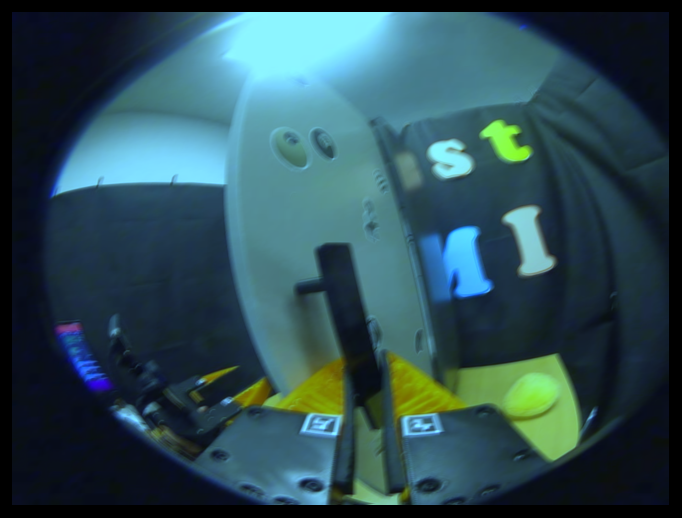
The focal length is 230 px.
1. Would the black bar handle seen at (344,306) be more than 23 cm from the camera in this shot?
no
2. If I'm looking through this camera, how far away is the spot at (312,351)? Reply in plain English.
Somewhere near 10.9 cm.
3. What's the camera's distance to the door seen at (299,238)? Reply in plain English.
Roughly 12.8 cm from the viewpoint.
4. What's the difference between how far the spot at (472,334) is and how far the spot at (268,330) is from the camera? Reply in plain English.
It's 62.3 cm farther away.
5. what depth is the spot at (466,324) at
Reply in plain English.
The camera is 72.9 cm from the spot at (466,324).
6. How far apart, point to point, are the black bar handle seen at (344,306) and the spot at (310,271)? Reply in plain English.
About 3.8 cm.
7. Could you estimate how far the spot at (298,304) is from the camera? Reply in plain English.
Looks like 11.3 cm.
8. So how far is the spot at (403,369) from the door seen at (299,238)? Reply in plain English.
Approximately 10.5 cm.
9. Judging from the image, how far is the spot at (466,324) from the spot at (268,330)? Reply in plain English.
Around 87.1 cm.
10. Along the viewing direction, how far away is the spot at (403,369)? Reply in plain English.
About 10.4 cm.
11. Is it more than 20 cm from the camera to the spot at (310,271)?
no
